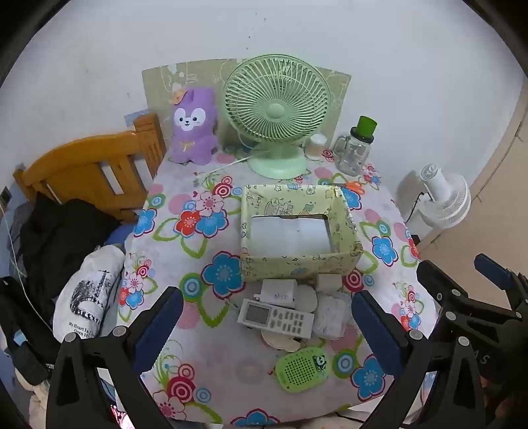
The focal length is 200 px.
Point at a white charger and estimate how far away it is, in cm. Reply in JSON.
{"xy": [277, 291], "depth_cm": 32.7}
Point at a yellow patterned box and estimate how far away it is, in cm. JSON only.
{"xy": [261, 200], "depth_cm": 39.7}
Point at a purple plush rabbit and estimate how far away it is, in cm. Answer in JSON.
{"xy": [195, 114], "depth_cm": 44.4}
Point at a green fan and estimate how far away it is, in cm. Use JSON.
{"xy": [276, 97], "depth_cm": 31.0}
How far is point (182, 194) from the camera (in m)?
0.47
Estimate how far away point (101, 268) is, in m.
0.47
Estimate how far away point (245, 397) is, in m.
0.25
